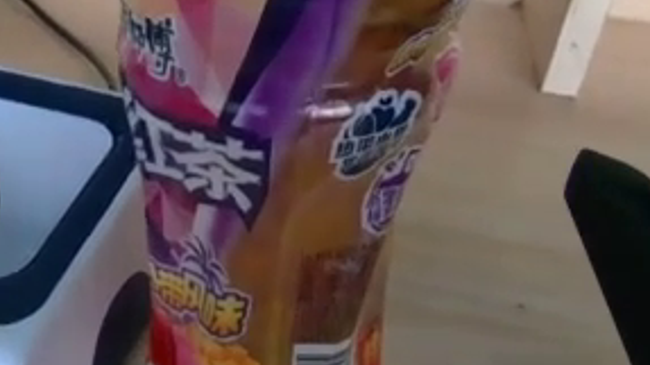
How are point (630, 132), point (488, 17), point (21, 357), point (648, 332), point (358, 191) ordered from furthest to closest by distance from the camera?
point (488, 17) > point (630, 132) > point (21, 357) > point (358, 191) > point (648, 332)

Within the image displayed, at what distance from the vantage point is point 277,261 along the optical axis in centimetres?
14.3

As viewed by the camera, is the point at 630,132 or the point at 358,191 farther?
the point at 630,132

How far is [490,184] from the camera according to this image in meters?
0.337

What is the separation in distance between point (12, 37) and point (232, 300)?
0.323 metres

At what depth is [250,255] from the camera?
0.464ft

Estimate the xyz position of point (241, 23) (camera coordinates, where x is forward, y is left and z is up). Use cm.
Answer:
(10.8, 1.2, 2.3)

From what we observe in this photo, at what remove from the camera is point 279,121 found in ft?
0.388

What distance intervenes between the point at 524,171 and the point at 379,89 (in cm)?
23.9

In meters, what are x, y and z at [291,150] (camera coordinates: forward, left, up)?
(0.123, 0.006, 0.005)

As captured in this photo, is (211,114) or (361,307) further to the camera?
(361,307)

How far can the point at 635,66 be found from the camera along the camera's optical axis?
426 mm

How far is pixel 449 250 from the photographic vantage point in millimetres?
299

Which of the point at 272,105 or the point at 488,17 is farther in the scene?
the point at 488,17

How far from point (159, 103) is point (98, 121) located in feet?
0.389

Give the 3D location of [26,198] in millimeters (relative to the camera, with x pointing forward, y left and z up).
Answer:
(205, 86, -5)

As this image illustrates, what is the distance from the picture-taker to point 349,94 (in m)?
0.119

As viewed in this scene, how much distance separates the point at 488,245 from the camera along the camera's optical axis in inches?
12.00

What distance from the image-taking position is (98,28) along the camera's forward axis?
0.423 meters

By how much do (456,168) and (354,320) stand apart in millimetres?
186

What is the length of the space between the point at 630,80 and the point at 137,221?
0.301 m

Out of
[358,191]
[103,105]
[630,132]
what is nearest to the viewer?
[358,191]

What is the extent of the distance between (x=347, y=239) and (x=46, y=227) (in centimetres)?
9.6
